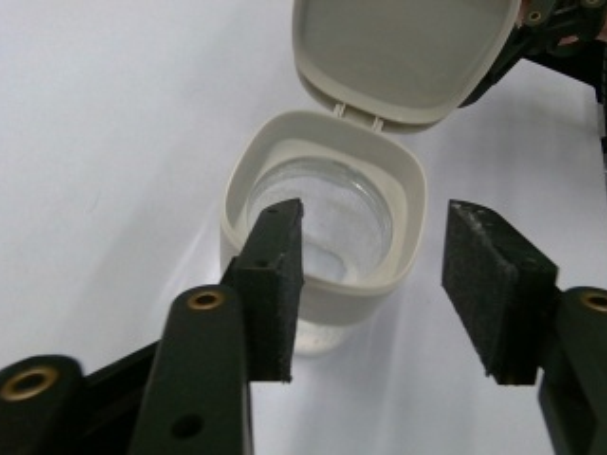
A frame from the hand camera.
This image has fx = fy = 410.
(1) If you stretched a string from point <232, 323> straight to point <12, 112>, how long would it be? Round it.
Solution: Approx. 28 cm
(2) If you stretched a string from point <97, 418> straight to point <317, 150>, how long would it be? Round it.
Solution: Approx. 14 cm
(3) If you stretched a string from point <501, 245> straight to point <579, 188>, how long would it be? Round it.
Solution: Approx. 30 cm
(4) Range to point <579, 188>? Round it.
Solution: Approx. 32 cm
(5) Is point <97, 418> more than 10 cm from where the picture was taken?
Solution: No
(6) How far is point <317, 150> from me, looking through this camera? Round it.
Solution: Approx. 18 cm
